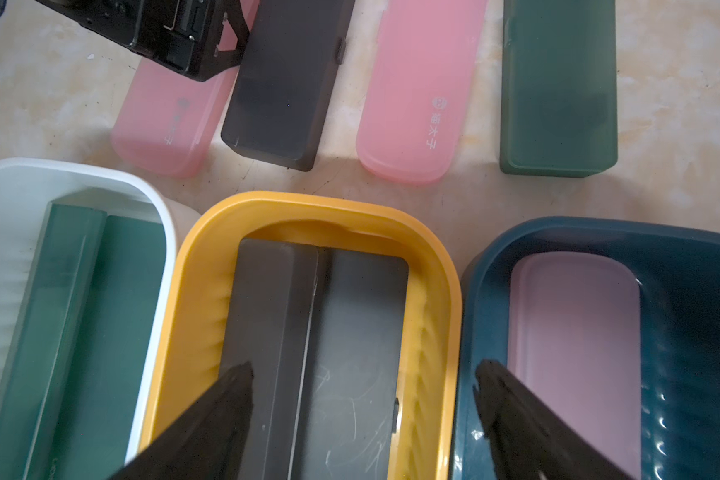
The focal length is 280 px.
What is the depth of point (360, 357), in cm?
18.5
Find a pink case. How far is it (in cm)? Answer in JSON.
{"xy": [431, 23], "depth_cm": 22.6}
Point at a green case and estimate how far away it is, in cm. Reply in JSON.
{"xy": [558, 130], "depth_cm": 20.1}
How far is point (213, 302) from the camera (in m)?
0.191
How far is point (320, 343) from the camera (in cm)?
18.8
